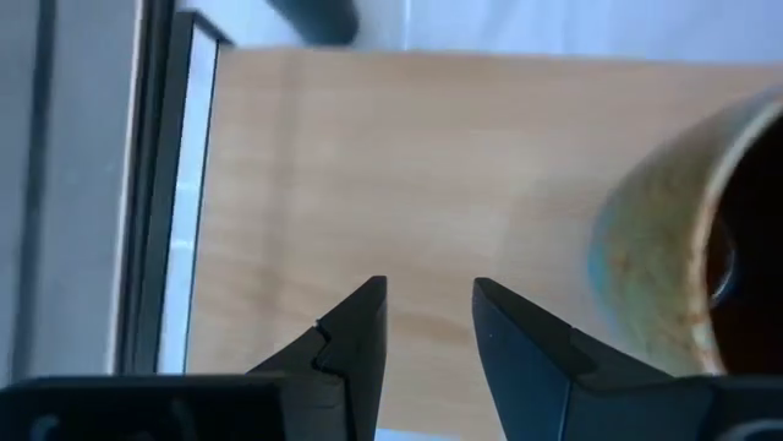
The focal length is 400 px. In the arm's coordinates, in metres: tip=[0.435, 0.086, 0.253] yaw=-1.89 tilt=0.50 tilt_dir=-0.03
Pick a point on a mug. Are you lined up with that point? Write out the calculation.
Mug: at (716, 177)
Going straight down, the gripper lands at: (443, 284)
Error right in the image ≈ 0.060 m
Error up in the image ≈ 0.024 m
Image right, in the arm's axes = (cos(yaw), sin(yaw)) = (cos(-1.89), sin(-1.89)) = (-0.314, -0.949)
Image up, in the arm's axes = (-sin(yaw), cos(yaw)) = (0.949, -0.314)
Move = error right × image right + error up × image up = 0.060 × (-0.314, -0.949) + 0.024 × (0.949, -0.314) = (0.004, -0.064) m
New position = tip + move = (0.435, 0.086) + (0.004, -0.064) = (0.439, 0.022) m
Length of the move = √(0.004² + (-0.064)²) = 0.064 m
Lined up (within 0.02 m)? 0.064 ≥ 0.02, so no
